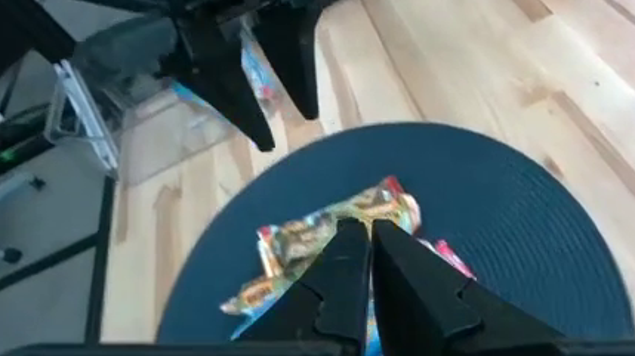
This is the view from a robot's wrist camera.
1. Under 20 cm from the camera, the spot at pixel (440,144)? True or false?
false
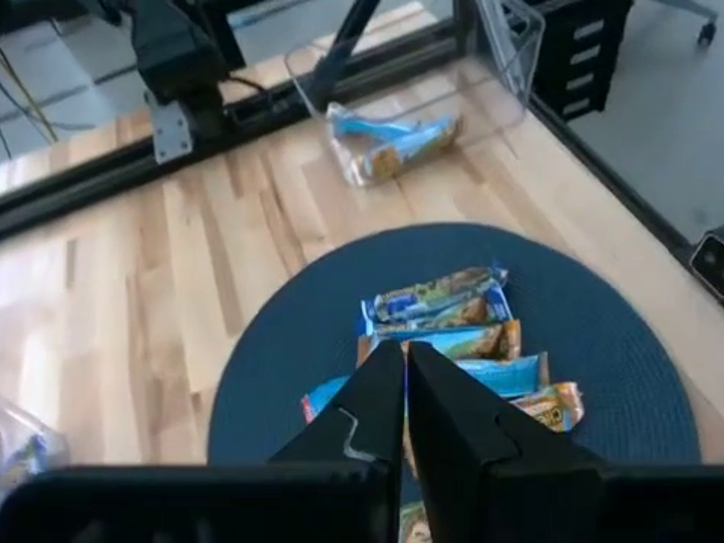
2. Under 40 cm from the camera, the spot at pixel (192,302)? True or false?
false
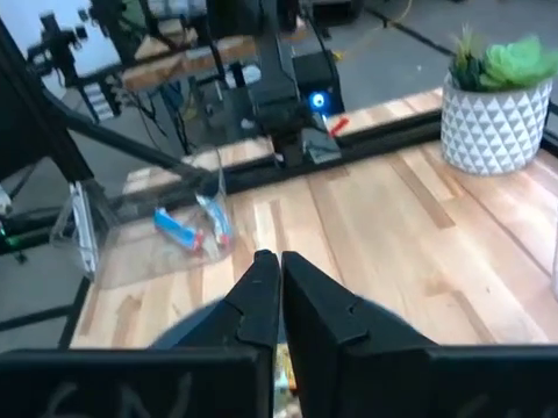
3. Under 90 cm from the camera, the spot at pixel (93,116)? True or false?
false
